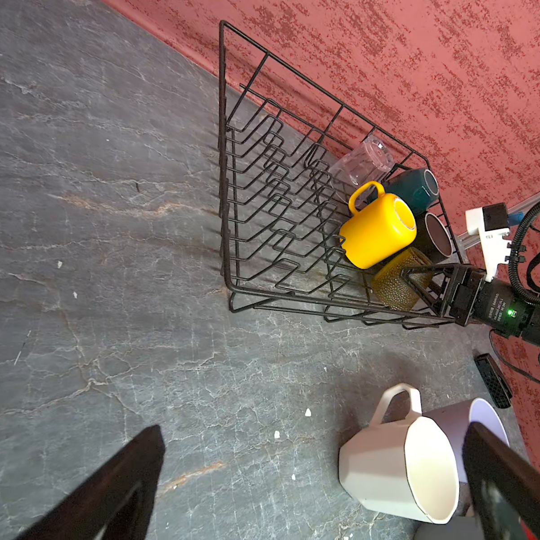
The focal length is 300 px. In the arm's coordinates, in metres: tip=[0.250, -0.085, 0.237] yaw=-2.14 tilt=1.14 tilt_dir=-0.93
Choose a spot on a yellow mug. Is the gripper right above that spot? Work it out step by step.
Yellow mug: at (377, 233)
Spot straight below the gripper: (138, 462)
Gap right in the picture ≈ 0.226 m
Gap up in the picture ≈ 0.266 m
Picture right, in the arm's axes = (cos(yaw), sin(yaw)) = (cos(-2.14), sin(-2.14)) = (-0.539, -0.842)
Picture up, in the arm's axes = (-sin(yaw), cos(yaw)) = (0.842, -0.539)
Move = gap right × picture right + gap up × picture up = 0.226 × (-0.539, -0.842) + 0.266 × (0.842, -0.539) = (0.102, -0.334) m
New position = tip + move = (0.250, -0.085) + (0.102, -0.334) = (0.352, -0.419) m
Length of the move = √(0.102² + (-0.334)²) = 0.349 m
Lined up (within 0.02 m)? 0.349 ≥ 0.02, so no
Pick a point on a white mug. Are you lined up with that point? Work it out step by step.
White mug: at (398, 465)
Spot straight below the gripper: (138, 462)
Gap right in the picture ≈ 0.206 m
Gap up in the picture ≈ -0.005 m
Picture right, in the arm's axes = (cos(yaw), sin(yaw)) = (cos(-2.14), sin(-2.14)) = (-0.539, -0.842)
Picture up, in the arm's axes = (-sin(yaw), cos(yaw)) = (0.842, -0.539)
Move = gap right × picture right + gap up × picture up = 0.206 × (-0.539, -0.842) + (-0.005) × (0.842, -0.539) = (-0.115, -0.171) m
New position = tip + move = (0.250, -0.085) + (-0.115, -0.171) = (0.135, -0.256) m
Length of the move = √((-0.115)² + (-0.171)²) = 0.206 m
Lined up (within 0.02 m)? 0.206 ≥ 0.02, so no
